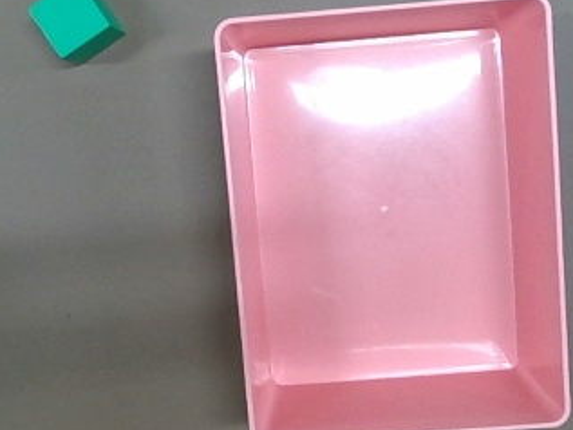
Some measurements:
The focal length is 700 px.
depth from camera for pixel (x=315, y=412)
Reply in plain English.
Depth: 57.5 cm.
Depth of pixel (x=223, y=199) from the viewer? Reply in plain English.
Looks like 61.3 cm.
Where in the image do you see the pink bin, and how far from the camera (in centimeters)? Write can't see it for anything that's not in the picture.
(x=537, y=210), 54.2 cm
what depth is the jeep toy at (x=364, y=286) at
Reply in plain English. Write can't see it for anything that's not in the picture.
can't see it
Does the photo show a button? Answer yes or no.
No.
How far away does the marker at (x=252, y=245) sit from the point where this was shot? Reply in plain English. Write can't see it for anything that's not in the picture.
can't see it
